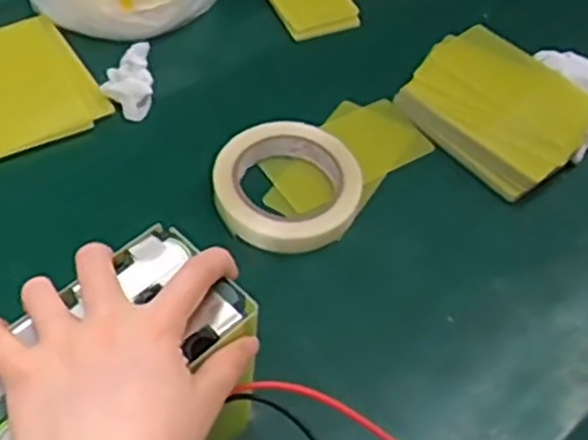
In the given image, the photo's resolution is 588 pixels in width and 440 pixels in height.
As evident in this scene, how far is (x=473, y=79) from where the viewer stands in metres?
0.657

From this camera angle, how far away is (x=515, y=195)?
62.4 centimetres

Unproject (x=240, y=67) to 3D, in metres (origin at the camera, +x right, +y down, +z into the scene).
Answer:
(-0.048, -0.136, 0.695)

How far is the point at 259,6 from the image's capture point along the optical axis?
743 mm

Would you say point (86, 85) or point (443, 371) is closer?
point (443, 371)

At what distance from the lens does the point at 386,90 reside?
662mm

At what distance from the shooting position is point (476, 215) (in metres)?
0.613

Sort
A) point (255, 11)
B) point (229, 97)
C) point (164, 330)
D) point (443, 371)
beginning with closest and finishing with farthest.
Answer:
point (164, 330) < point (443, 371) < point (229, 97) < point (255, 11)

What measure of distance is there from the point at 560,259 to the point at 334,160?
0.605 ft

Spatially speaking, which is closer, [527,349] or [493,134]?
[527,349]

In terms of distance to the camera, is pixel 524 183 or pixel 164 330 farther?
pixel 524 183

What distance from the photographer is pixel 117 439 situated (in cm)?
29.4

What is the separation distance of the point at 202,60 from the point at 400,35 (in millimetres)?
183

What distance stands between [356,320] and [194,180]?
6.87 inches

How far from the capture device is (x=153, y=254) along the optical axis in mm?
392

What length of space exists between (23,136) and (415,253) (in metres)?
0.318

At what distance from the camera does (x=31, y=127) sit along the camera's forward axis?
611mm

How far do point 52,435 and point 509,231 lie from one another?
1.328 ft

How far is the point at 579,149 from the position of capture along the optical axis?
0.646 m

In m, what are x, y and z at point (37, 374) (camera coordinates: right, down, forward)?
(-0.108, 0.065, 0.325)

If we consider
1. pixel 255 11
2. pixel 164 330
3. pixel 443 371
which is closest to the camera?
pixel 164 330

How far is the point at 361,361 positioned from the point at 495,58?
302 mm

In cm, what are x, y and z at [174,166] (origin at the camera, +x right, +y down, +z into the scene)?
(-9.6, -4.3, 62.4)
